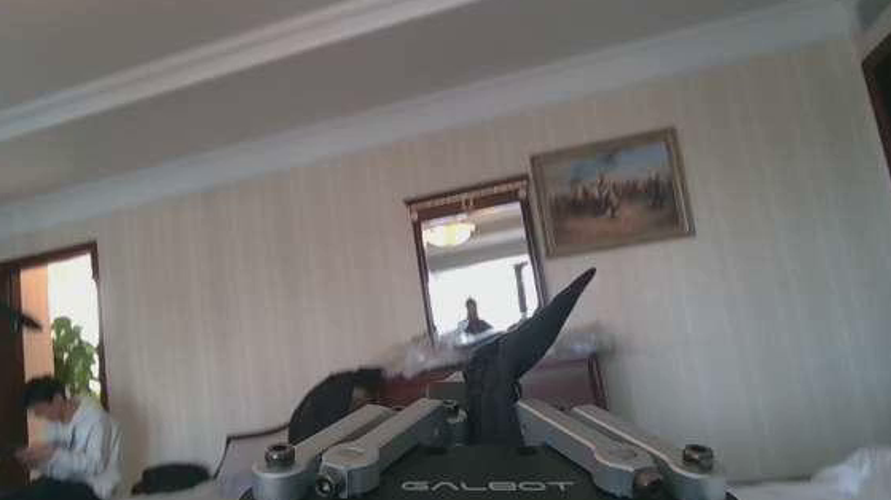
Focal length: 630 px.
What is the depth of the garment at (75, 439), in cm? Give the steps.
Physical size ≈ 43.5 cm
Endpoints: (47, 427), (118, 458)
Size in the image = √((118 − 47)² + (458 − 427)²) = 77 px
Distance from the camera = focal length × physical size ÷ size in the image = 630 × 43.5 ÷ 77 = 355.9 cm
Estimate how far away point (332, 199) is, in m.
4.008
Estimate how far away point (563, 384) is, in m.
3.019
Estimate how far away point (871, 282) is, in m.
3.126
